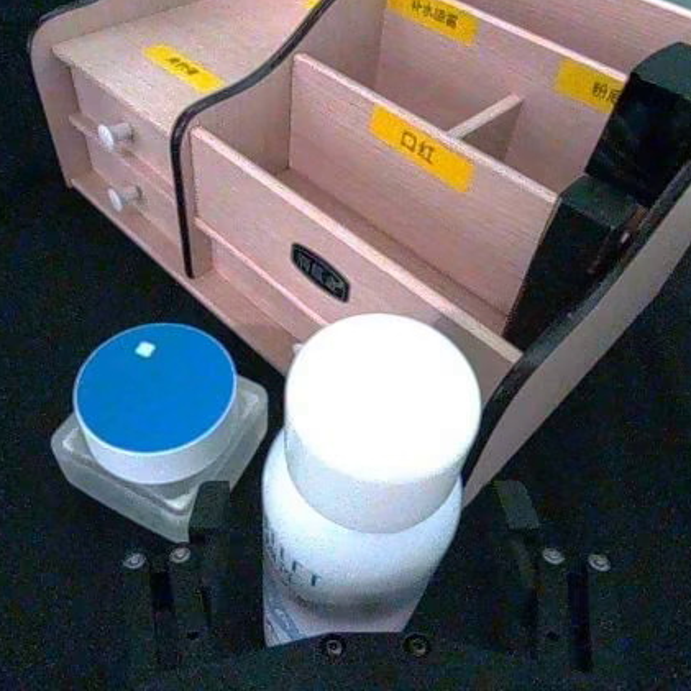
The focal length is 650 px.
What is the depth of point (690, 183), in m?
0.200
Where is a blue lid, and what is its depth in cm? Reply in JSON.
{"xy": [158, 386], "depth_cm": 21.6}
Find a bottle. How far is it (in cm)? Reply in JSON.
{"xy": [361, 486], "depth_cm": 10.9}
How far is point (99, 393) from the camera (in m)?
0.212
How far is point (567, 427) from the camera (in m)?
0.283
